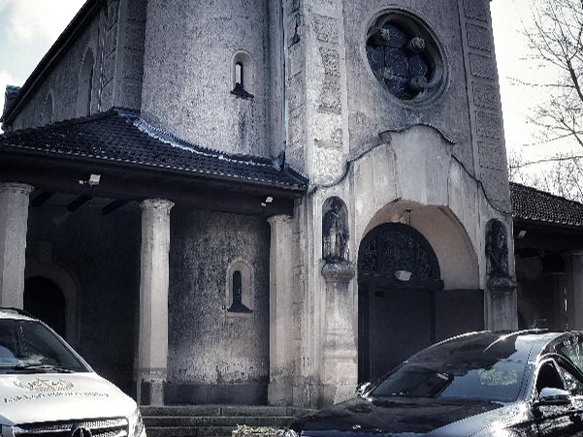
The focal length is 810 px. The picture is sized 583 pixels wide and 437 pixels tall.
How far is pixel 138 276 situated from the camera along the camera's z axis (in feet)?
56.5

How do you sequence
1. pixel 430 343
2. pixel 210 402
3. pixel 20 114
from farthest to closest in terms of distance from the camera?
pixel 20 114 → pixel 430 343 → pixel 210 402

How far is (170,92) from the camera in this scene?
16.7m

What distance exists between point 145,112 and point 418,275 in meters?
6.89

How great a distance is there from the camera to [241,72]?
17094mm

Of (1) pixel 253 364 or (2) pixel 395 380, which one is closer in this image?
(2) pixel 395 380

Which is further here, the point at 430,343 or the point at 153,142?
the point at 430,343

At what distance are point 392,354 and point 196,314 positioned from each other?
5.39 m

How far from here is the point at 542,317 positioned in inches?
875

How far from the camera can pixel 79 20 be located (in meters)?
20.7

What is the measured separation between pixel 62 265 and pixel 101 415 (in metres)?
10.7

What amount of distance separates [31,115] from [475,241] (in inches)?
631

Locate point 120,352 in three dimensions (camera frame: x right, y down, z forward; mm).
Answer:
(-3566, 2790, 16827)

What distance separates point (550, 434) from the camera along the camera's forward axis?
22.1 ft

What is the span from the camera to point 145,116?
17.1m

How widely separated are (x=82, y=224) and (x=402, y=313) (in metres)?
7.55

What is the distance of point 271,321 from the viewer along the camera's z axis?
1580 centimetres

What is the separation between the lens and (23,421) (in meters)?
5.50

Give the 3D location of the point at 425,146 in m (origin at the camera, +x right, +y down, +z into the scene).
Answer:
(2.78, -1.51, 17.10)

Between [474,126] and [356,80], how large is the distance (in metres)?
3.27

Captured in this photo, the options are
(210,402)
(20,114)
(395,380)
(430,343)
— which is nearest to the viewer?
(395,380)

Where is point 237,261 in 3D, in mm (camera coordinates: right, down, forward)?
(-1084, 842, 16074)
